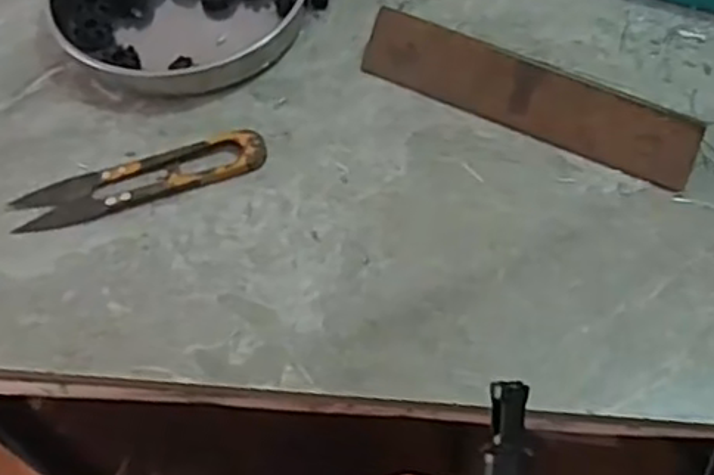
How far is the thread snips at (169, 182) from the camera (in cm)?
40.1
